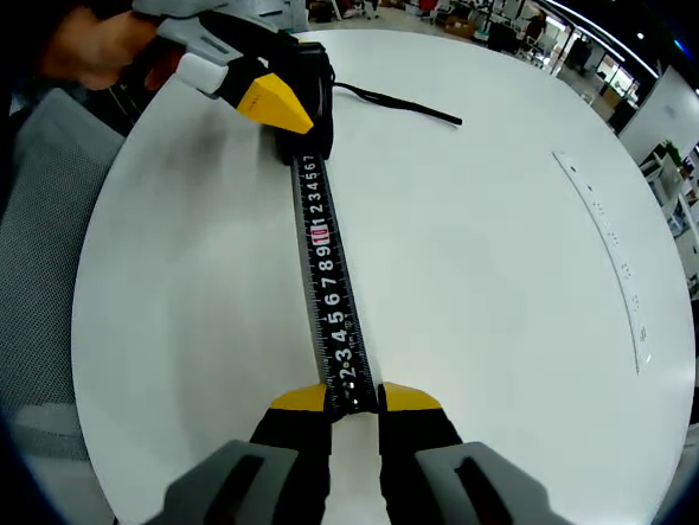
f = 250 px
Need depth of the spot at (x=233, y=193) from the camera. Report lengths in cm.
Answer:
approximately 17.0 cm
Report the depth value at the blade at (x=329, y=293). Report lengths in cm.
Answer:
approximately 12.7 cm
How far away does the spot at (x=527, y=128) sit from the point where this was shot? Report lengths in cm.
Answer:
approximately 23.5 cm
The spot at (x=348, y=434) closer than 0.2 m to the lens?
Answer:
yes
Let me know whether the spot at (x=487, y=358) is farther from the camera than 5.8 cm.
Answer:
yes
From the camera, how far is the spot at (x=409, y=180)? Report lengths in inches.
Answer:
approximately 7.0 in
